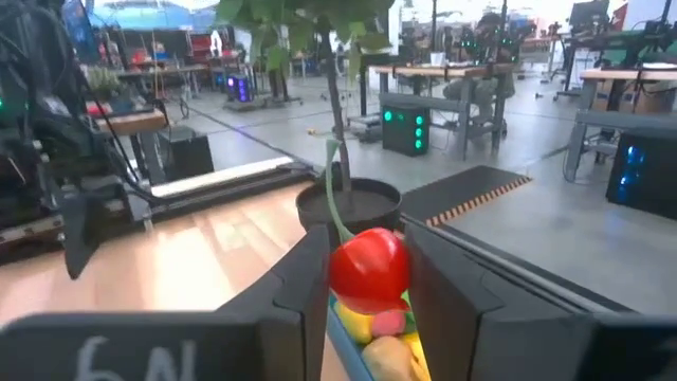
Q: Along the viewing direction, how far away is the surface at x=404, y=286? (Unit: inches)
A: The surface at x=404, y=286 sits about 3.8 inches away.
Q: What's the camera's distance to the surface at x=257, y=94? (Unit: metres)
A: The depth is 5.878 metres.
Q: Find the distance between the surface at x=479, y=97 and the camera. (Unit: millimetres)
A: Close to 3620 millimetres.
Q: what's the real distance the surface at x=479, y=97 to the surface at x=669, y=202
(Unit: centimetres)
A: Somewhere around 185.8 centimetres.
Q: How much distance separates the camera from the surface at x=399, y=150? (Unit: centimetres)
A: Somewhere near 373.6 centimetres.
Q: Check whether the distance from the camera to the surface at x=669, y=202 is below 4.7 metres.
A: Yes.
